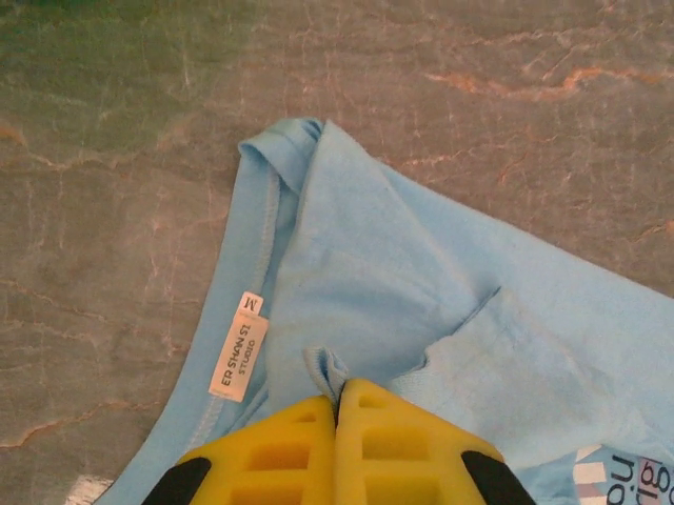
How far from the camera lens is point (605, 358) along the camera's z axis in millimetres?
226

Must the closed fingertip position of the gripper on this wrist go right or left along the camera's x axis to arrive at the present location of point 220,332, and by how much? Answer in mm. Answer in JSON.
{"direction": "left", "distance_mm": 53}

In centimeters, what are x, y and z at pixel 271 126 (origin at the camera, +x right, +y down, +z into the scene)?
(-3.1, -6.4, 20.9)

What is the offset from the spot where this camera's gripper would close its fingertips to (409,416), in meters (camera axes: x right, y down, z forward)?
(0.013, -0.005, -0.018)

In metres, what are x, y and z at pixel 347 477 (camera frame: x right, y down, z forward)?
(0.002, 0.031, 0.058)

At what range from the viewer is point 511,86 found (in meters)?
0.249

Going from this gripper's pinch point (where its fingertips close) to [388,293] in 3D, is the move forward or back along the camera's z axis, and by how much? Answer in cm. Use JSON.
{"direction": "forward", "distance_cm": 10.6}

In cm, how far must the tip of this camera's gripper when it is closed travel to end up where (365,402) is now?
1.3

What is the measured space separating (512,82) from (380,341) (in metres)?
0.177

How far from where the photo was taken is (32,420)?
17.4 centimetres

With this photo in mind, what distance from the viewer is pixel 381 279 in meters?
0.199

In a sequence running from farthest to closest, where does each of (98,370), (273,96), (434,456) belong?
(273,96)
(98,370)
(434,456)

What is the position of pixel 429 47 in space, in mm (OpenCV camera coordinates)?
(57, -120, 240)

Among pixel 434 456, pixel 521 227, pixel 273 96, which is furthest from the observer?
pixel 521 227

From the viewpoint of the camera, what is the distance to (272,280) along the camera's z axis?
0.655 feet

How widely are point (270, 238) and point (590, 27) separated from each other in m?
0.252

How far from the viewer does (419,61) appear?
0.779 feet

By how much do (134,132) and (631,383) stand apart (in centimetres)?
29.2

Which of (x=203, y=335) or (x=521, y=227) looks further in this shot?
(x=521, y=227)

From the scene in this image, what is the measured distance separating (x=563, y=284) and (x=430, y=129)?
0.114 metres

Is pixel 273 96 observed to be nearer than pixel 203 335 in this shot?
No

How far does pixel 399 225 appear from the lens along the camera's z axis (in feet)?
0.663

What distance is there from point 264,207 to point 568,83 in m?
0.207

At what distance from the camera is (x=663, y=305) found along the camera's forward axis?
0.240 meters

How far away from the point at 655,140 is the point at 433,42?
16.1 centimetres

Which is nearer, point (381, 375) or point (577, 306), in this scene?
point (381, 375)

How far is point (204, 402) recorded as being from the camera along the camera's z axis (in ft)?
0.613
